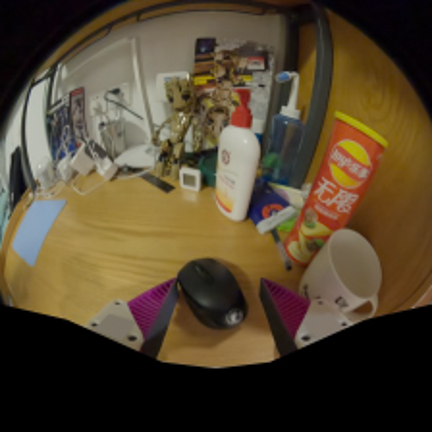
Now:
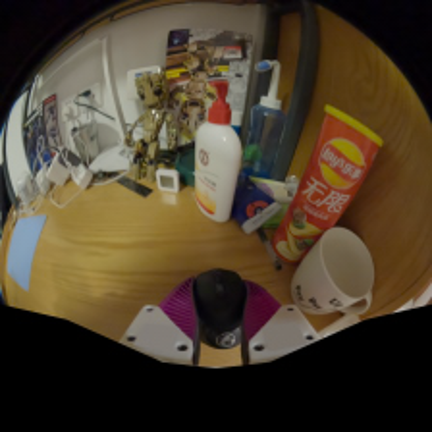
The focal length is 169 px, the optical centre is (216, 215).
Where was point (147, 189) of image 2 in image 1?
[170, 186]
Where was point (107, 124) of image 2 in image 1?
[135, 123]
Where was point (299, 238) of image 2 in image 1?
[310, 238]
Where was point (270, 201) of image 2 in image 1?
[286, 205]
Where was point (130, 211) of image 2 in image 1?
[151, 203]
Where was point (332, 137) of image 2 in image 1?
[341, 139]
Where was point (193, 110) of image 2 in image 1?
[218, 117]
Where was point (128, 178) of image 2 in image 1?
[152, 174]
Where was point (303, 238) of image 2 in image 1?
[314, 238]
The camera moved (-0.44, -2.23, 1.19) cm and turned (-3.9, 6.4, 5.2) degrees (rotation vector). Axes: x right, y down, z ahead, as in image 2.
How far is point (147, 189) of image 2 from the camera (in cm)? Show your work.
Same point in image 1: (170, 186)
Lens distortion: too large to triangulate
Depth ~ 31.7 cm
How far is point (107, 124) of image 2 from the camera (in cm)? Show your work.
Same point in image 1: (135, 123)
Lens distortion: too large to triangulate
Depth ~ 36.3 cm
